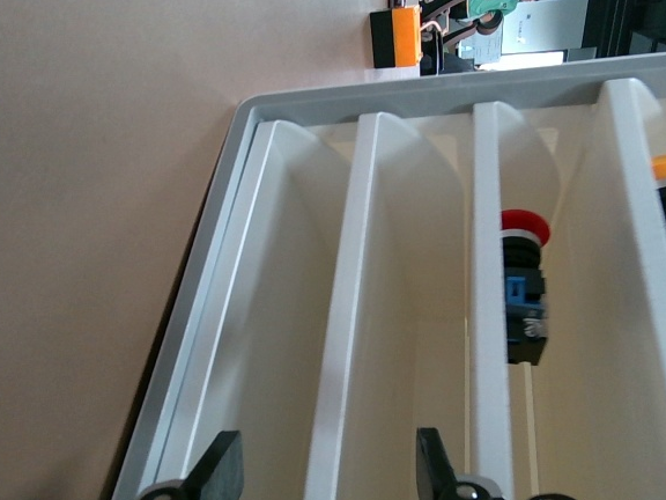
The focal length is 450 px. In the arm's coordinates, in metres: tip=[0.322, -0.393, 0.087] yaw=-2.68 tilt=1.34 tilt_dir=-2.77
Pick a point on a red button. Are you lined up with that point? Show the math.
Red button: pixel (523, 287)
Spot straight below the gripper: (113, 424)
Gap right in the image ≈ 0.082 m
Gap up in the image ≈ 0.048 m
Image right, in the arm's axes = (cos(yaw), sin(yaw)) = (cos(-2.68), sin(-2.68)) = (-0.895, -0.445)
Image up, in the arm's axes = (-sin(yaw), cos(yaw)) = (0.445, -0.895)
Move = gap right × image right + gap up × image up = 0.082 × (-0.895, -0.445) + 0.048 × (0.445, -0.895) = (-0.052, -0.079) m
Goal = tip + move = (0.322, -0.393) + (-0.052, -0.079) = (0.270, -0.472) m
Distance to move = √((-0.052)² + (-0.079)²) = 0.095 m
Lined up (within 0.02 m)? 0.095 ≥ 0.02, so no
